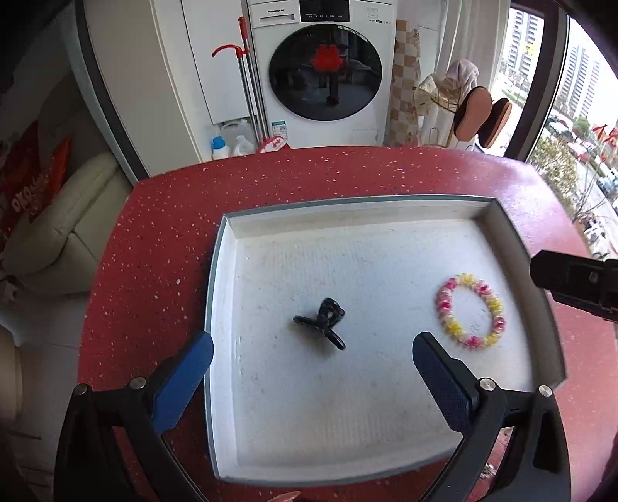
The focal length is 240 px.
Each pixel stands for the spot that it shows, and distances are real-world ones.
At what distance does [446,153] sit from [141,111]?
0.914m

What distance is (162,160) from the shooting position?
750 mm

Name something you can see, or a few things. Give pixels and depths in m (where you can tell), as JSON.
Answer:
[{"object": "white washing machine", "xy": [328, 73], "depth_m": 0.769}, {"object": "red-handled mop", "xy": [243, 31]}, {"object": "black hair clip", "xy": [321, 323], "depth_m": 0.161}, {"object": "shallow grey-rimmed tray", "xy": [214, 270], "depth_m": 0.171}]

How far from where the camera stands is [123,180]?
77.2cm

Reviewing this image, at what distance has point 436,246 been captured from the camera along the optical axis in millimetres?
206

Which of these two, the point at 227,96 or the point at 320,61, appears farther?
the point at 227,96

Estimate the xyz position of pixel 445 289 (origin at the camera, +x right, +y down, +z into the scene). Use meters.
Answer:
(0.112, 0.022, 0.177)

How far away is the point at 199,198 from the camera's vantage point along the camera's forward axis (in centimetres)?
26.7

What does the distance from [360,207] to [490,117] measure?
0.830 meters

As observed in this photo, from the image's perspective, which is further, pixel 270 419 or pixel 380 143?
pixel 380 143

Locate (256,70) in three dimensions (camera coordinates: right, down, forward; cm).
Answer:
(-22.9, -80.7, 73.0)

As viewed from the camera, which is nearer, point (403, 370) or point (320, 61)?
point (403, 370)

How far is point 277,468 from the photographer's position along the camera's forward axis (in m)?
0.121

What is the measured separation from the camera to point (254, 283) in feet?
0.649

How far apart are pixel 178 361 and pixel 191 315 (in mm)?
122

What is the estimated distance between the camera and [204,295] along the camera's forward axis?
0.198 meters

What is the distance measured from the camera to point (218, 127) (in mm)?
964

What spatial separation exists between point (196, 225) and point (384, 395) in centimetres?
24.6
